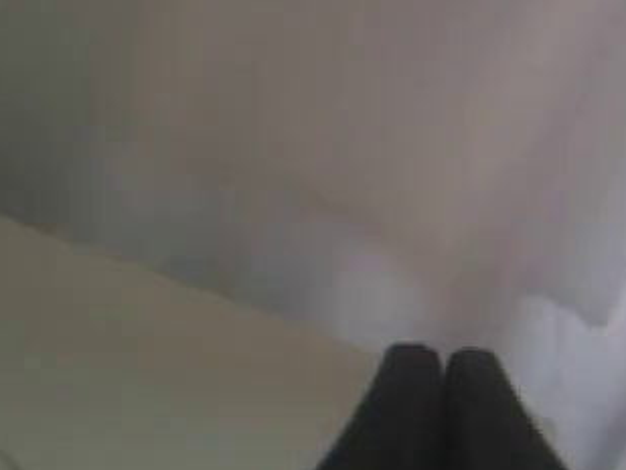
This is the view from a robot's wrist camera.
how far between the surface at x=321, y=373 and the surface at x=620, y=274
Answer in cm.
approx. 25.9 centimetres
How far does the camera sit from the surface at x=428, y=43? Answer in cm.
approx. 71.1 centimetres
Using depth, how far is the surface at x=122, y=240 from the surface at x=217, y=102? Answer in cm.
approx. 13.2 centimetres
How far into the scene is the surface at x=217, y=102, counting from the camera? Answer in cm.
approx. 75.3 centimetres
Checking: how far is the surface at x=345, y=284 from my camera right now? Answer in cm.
approx. 80.0 centimetres
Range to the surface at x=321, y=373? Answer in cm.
approx. 68.9 centimetres
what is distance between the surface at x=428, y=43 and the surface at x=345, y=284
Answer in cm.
approx. 20.7 centimetres
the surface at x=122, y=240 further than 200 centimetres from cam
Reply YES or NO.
NO
